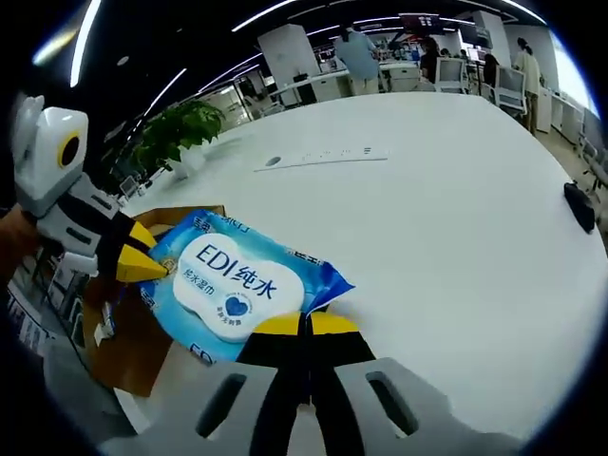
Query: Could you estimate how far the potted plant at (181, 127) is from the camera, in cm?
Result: It's 52.8 cm away.
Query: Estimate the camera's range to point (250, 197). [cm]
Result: Looks like 35.9 cm.
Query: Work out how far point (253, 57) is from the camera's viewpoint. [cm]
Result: It's roughly 420.6 cm from the lens.
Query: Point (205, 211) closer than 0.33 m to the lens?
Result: Yep.
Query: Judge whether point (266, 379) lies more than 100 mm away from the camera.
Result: Nope.
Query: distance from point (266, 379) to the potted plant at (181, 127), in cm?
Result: 73.3 cm
